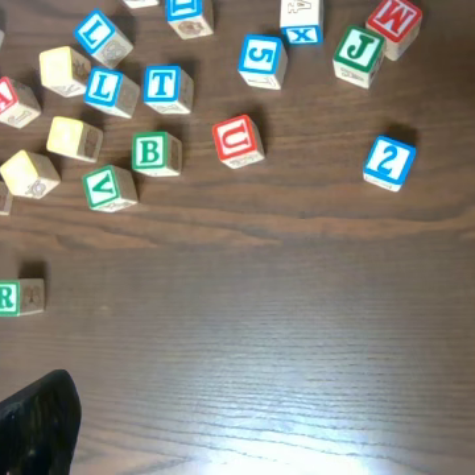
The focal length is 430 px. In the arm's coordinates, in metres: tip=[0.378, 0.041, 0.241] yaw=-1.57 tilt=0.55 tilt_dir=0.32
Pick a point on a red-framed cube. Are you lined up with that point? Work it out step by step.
Red-framed cube: pixel (235, 132)
Where the gripper would land: (340, 309)
Gap right in the image ≈ -0.077 m
Gap up in the image ≈ 0.136 m
Image right, in the arm's axes = (cos(yaw), sin(yaw)) = (cos(-1.57), sin(-1.57)) = (0.001, -1.000)
Image up, in the arm's axes = (-sin(yaw), cos(yaw)) = (1.000, 0.001)
Move = gap right × image right + gap up × image up = -0.077 × (0.001, -1.000) + 0.136 × (1.000, 0.001) = (0.136, 0.077) m
Target = tip + move = (0.378, 0.041) + (0.136, 0.077) = (0.514, 0.118) m
Length of the move = √(0.136² + 0.077²) = 0.156 m
Lined up (within 0.02 m)? 0.156 ≥ 0.02, so no
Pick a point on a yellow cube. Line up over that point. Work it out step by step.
Yellow cube: pixel (29, 176)
Where the gripper would land: (340, 309)
Gap right in the image ≈ -0.262 m
Gap up in the image ≈ 0.109 m
Image right, in the arm's axes = (cos(yaw), sin(yaw)) = (cos(-1.57), sin(-1.57)) = (0.001, -1.000)
Image up, in the arm's axes = (-sin(yaw), cos(yaw)) = (1.000, 0.001)
Move = gap right × image right + gap up × image up = -0.262 × (0.001, -1.000) + 0.109 × (1.000, 0.001) = (0.109, 0.262) m
Target = tip + move = (0.378, 0.041) + (0.109, 0.262) = (0.487, 0.303) m
Length of the move = √(0.109² + 0.262²) = 0.284 m
Already lined up (within 0.02 m)? 0.284 ≥ 0.02, so no
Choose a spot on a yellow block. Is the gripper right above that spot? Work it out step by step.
Yellow block: pixel (67, 127)
Where the gripper would land: (340, 309)
Gap right in the image ≈ -0.225 m
Gap up in the image ≈ 0.149 m
Image right, in the arm's axes = (cos(yaw), sin(yaw)) = (cos(-1.57), sin(-1.57)) = (0.001, -1.000)
Image up, in the arm's axes = (-sin(yaw), cos(yaw)) = (1.000, 0.001)
Move = gap right × image right + gap up × image up = -0.225 × (0.001, -1.000) + 0.149 × (1.000, 0.001) = (0.149, 0.225) m
Target = tip + move = (0.378, 0.041) + (0.149, 0.225) = (0.527, 0.266) m
Length of the move = √(0.149² + 0.225²) = 0.270 m
Lined up (within 0.02 m)? 0.270 ≥ 0.02, so no
